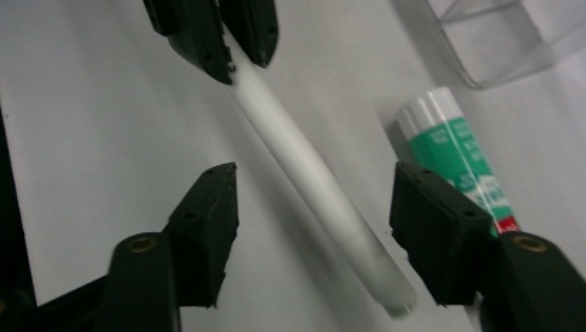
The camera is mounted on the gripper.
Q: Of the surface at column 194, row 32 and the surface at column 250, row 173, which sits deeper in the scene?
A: the surface at column 250, row 173
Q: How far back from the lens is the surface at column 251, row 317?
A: 121 millimeters
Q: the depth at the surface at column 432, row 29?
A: 169 millimeters
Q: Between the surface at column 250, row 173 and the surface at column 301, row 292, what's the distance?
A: 54 millimeters
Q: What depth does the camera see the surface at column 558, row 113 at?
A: 166 millimeters
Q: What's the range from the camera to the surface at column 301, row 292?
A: 126 millimeters
